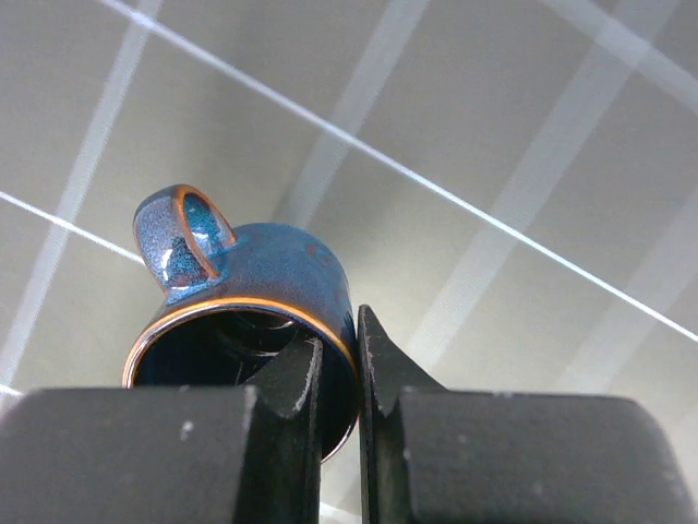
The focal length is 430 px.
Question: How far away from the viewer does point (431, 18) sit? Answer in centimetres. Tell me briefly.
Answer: About 20.9 cm.

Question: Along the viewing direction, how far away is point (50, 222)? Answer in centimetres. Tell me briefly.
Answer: 22.2 cm.

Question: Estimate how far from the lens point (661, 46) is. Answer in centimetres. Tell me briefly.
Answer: Close to 22.1 cm.

